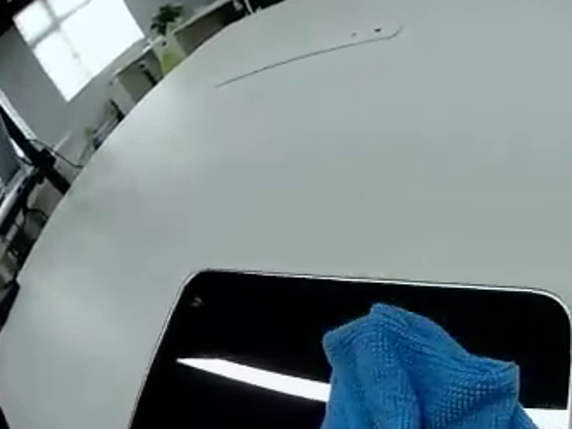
The range offset of pixel x=188, y=100 beyond the blue cloth @ x=416, y=383 is 50.4 cm.
From the look of it, pixel x=154, y=173 is 44.4 cm from the camera.
Pixel x=569, y=123 lies at roughly 18.0 cm from the camera.
